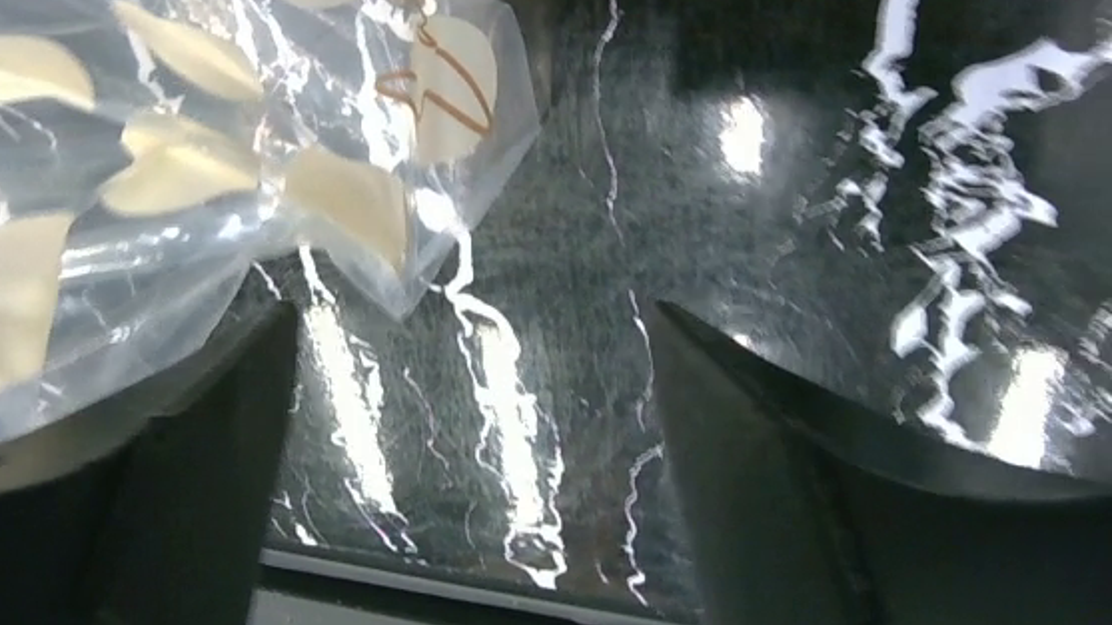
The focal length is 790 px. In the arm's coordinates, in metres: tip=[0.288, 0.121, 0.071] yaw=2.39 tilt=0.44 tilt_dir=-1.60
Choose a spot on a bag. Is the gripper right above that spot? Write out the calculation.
Bag: at (138, 64)
Spot straight below the gripper: (548, 167)
Gap right in the image ≈ -0.118 m
Gap up in the image ≈ 0.017 m
Image right, in the arm's axes = (cos(yaw), sin(yaw)) = (cos(2.39), sin(2.39)) = (-0.731, 0.683)
Image up, in the arm's axes = (-sin(yaw), cos(yaw)) = (-0.683, -0.731)
Move = gap right * image right + gap up * image up = -0.118 * (-0.731, 0.683) + 0.017 * (-0.683, -0.731) = (0.075, -0.093) m
Target = tip + move = (0.288, 0.121) + (0.075, -0.093) = (0.363, 0.028) m
Distance to move = sqrt(0.075^2 + (-0.093)^2) = 0.119 m
Lined up (within 0.02 m)? 0.119 >= 0.02, so no
